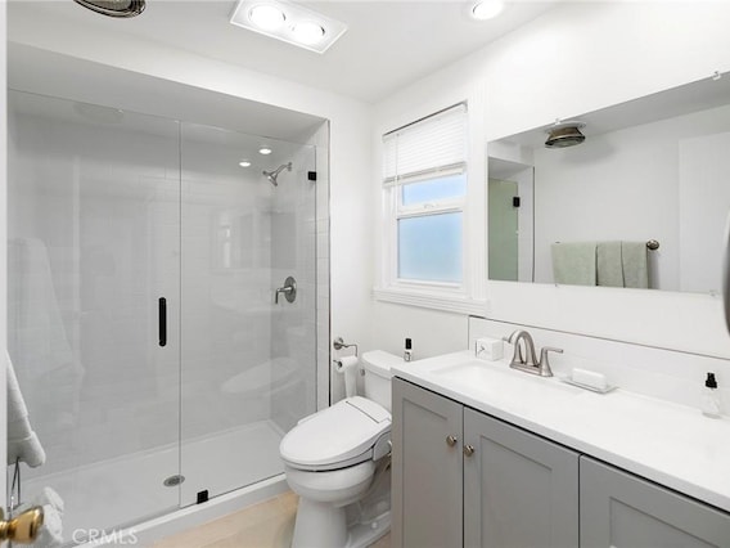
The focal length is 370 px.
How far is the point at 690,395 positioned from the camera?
1.13 metres

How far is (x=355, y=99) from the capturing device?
2.44 m

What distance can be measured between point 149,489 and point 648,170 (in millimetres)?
2800

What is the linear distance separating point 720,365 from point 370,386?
1516mm

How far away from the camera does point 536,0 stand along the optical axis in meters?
1.45

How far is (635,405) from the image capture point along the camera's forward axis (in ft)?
3.80

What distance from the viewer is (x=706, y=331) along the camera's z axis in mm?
1099

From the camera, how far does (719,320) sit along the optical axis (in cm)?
108

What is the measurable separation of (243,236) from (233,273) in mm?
260

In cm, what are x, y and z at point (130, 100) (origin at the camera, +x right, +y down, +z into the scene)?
(-127, -94, 210)

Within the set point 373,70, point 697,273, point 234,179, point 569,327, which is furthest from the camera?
point 234,179

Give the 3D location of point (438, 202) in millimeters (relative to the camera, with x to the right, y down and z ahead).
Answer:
(410, -393, 2045)

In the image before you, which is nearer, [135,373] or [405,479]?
[405,479]

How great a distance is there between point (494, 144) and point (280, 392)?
2087mm

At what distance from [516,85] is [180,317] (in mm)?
2322

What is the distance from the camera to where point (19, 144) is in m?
1.96

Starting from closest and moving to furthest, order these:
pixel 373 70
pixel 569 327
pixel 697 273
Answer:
pixel 697 273 < pixel 569 327 < pixel 373 70

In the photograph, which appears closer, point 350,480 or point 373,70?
point 350,480

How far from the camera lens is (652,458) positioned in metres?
0.84

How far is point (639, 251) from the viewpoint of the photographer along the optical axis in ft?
4.09

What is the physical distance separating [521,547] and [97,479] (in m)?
2.31

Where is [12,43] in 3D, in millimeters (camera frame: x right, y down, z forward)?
(-1425, -934, 1578)
